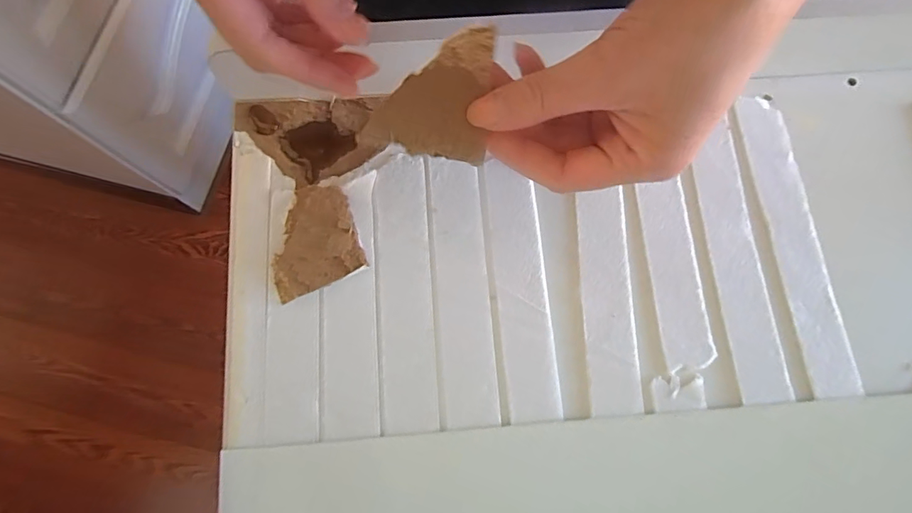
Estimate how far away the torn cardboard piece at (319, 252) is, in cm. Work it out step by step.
Edge pixels: (298, 189), (328, 285)
Actual size ~ 5.7 cm
Apparent size = sqrt((328 - 298)**2 + (285 - 189)**2) = 101 px
Focal length ~ 480 px
Distance = focal length * actual size / apparent size = 480 * 5.7 / 101 = 27.1 cm
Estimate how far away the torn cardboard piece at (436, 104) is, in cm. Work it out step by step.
Edge pixels: (475, 25), (475, 165)
Actual size ~ 6.2 cm
Apparent size = 165 - 25 = 140 px
Distance = focal length * actual size / apparent size = 480 * 6.2 / 140 = 21.3 cm
